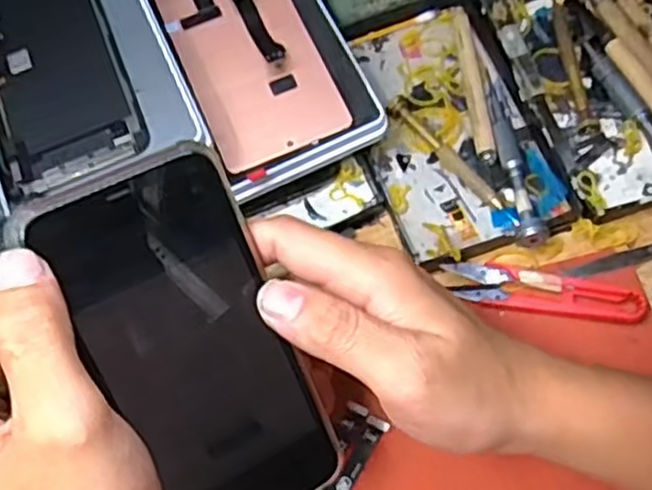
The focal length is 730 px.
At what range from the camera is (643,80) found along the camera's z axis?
0.420 meters

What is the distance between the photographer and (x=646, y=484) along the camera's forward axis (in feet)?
0.898

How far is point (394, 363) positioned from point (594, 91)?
0.258 metres

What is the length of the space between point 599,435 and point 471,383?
5.9 centimetres

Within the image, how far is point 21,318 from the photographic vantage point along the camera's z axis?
0.222 m

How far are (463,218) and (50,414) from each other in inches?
10.11

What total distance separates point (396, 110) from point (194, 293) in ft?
0.678

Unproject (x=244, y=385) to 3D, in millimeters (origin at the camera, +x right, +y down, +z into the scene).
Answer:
(-31, 56, 285)

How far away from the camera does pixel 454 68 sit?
44.7cm

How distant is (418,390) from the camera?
253 millimetres

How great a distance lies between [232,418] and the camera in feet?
0.932

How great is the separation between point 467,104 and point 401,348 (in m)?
0.217

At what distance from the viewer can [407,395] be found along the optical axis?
25.3 cm

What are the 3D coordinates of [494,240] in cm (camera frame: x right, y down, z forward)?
(9.4, -0.2, 39.9)

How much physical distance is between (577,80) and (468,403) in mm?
249

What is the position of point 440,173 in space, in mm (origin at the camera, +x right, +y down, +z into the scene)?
(67, -40, 420)

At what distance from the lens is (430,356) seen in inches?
10.07

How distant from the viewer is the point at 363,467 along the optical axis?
0.350m
